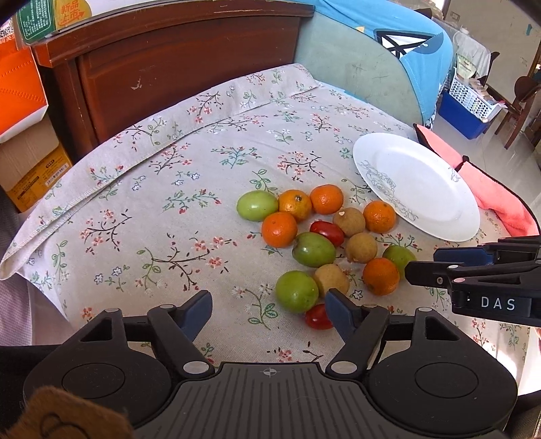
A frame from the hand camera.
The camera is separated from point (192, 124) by 30.2 cm.
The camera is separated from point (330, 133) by 34.2 cm.
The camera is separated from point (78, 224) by 20.3 cm.
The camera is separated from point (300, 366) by 6.2 cm.
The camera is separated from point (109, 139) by 23.7 cm.
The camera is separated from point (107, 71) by 18.9 cm.
